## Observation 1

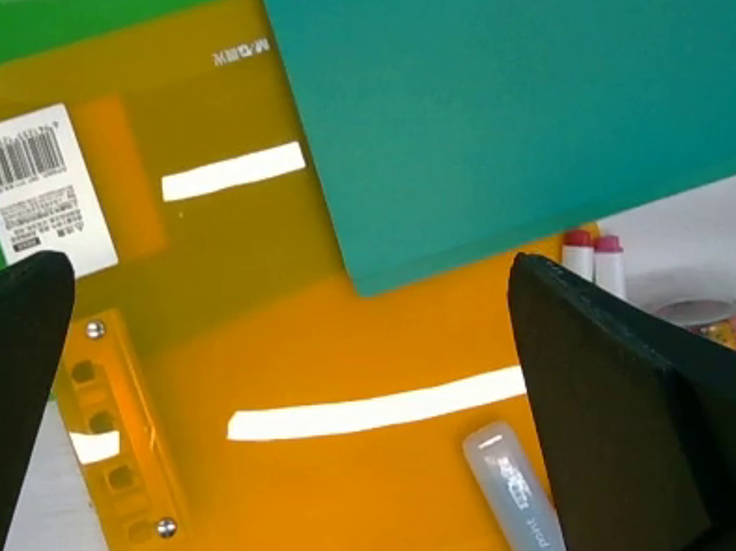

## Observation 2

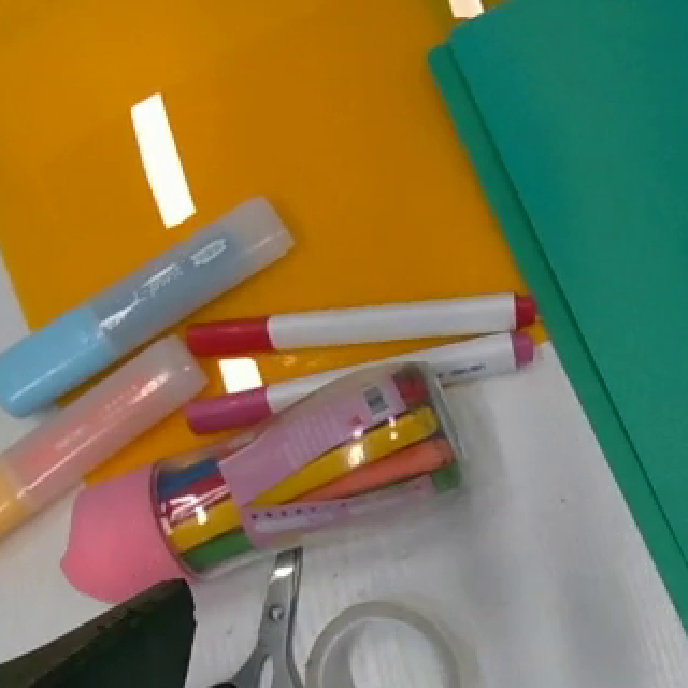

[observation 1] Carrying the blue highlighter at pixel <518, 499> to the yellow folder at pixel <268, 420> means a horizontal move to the left in the frame.
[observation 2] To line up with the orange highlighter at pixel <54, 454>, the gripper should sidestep left.
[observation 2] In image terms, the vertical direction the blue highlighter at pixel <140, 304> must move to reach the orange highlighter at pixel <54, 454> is down.
